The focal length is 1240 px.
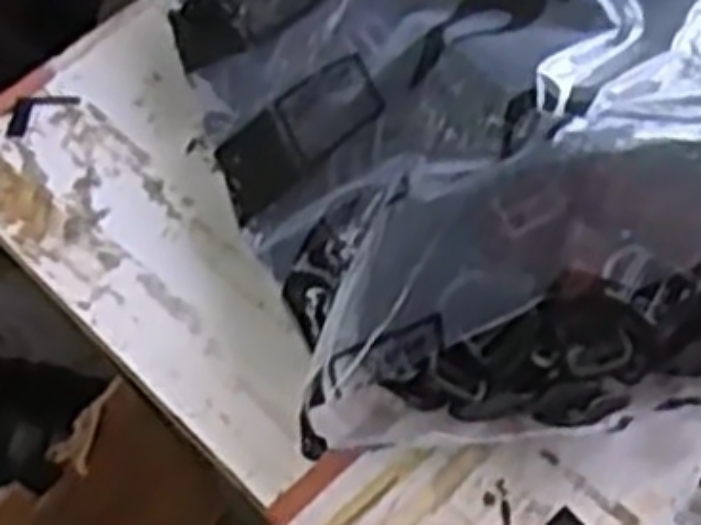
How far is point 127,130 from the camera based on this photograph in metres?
0.612

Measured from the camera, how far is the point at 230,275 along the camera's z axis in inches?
22.08

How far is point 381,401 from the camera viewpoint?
50.8 centimetres

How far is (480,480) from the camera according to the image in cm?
48.4

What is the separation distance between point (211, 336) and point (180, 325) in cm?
1.6

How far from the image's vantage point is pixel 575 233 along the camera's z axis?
0.484 meters

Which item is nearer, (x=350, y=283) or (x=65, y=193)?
(x=350, y=283)

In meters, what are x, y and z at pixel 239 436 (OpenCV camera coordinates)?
(-0.043, 0.070, 0.515)

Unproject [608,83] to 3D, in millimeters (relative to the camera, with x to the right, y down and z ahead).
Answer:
(97, -68, 459)

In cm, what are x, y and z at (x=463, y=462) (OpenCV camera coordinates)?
(4.5, 7.9, 48.9)

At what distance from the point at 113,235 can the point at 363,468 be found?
0.168m

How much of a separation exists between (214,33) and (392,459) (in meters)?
0.223

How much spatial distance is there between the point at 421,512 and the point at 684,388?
11.5cm

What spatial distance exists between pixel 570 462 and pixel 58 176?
278mm

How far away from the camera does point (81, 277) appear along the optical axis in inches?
22.61

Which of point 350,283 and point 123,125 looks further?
point 123,125

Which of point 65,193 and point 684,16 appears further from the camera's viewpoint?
point 65,193

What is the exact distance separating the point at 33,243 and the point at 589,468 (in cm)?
27.3

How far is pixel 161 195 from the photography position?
1.930 ft

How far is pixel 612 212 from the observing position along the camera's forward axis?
0.485 meters

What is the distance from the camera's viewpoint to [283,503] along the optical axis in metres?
0.498
